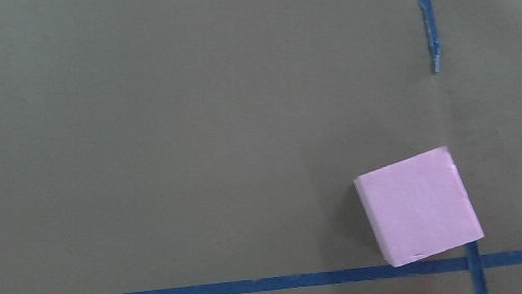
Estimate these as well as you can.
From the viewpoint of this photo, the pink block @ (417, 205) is 31.9 centimetres away.
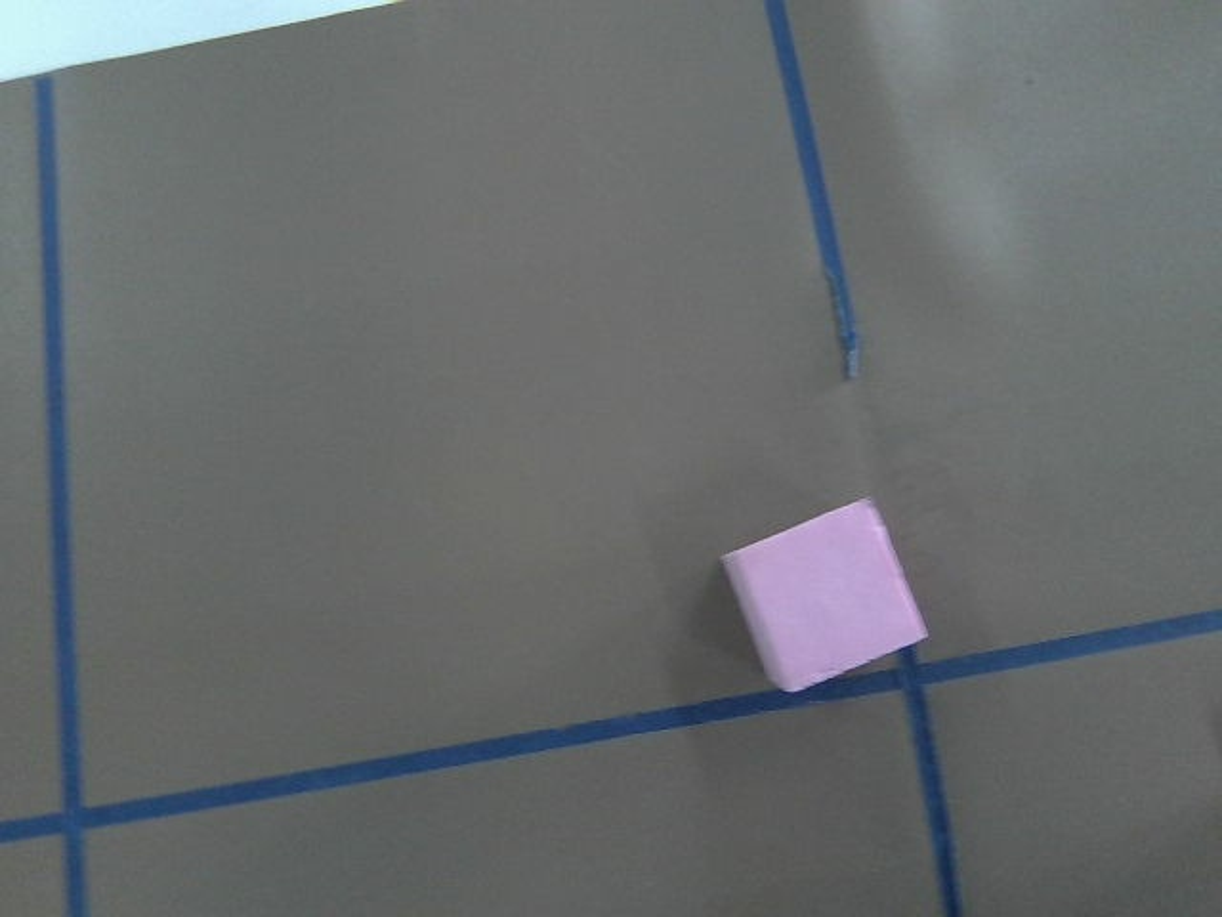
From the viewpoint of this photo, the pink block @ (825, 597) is 34.8 centimetres away.
